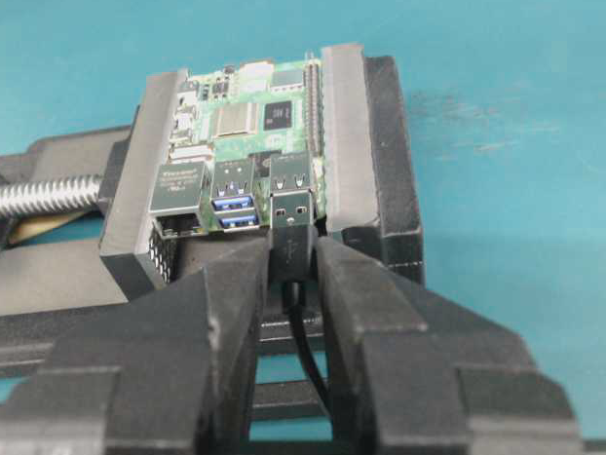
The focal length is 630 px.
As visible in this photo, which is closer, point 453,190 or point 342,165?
point 342,165

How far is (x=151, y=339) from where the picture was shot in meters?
0.087

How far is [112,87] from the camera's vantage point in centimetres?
39.1

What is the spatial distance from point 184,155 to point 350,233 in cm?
7.0

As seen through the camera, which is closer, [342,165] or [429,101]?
[342,165]

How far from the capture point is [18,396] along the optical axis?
2.91 inches

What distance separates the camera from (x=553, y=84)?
1.027ft

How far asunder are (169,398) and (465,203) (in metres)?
0.214

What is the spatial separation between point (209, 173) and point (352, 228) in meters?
0.054

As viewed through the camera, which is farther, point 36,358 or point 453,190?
point 453,190

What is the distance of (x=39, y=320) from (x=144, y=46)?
0.243 meters

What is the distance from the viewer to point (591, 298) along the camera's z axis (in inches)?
8.88

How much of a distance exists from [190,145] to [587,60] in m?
0.212

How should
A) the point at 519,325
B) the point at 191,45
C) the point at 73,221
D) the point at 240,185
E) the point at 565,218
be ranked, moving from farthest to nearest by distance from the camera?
the point at 191,45, the point at 73,221, the point at 565,218, the point at 519,325, the point at 240,185

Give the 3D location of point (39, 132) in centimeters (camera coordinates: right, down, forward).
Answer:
(-15.4, -5.6, 37.0)

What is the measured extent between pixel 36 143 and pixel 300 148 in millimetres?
194

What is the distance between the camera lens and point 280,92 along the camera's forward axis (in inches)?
9.79

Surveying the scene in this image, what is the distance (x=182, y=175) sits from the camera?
8.08 inches

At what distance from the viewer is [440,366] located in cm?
8.2

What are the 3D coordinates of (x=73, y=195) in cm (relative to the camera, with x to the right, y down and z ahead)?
(-9.1, -1.3, 24.9)

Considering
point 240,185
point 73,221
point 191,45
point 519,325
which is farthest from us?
point 191,45

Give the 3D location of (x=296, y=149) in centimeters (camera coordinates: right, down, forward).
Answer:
(-0.2, -2.8, 22.5)

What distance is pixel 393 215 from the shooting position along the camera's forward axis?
203 mm
